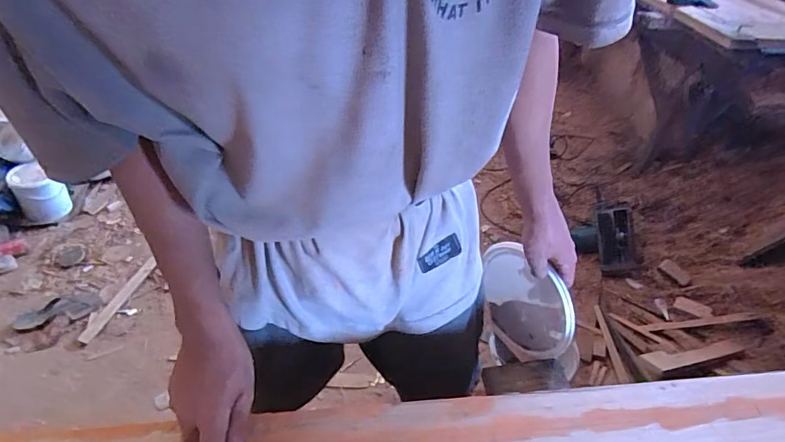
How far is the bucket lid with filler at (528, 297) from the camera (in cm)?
67.4
